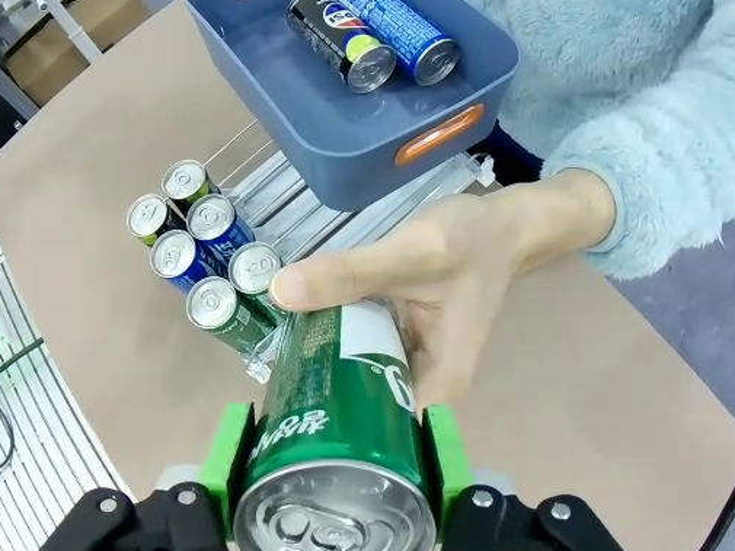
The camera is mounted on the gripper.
Question: What's the camera's distance to the blue can at <398, 28>? Answer in inches. Number only.
Answer: 16.8

Question: Find the depth of the Pepsi can at <342, 41>. Answer in inches. Number only.
Answer: 16.6

Question: In three-dimensional space, how far apart are the blue can at <398, 28> and the Pepsi can at <342, 41>? Answer in inches. Number only.
Answer: 2.0

Question: How far is pixel <95, 96> from where the picture was taken? Answer in inches. Number only.
Answer: 31.0

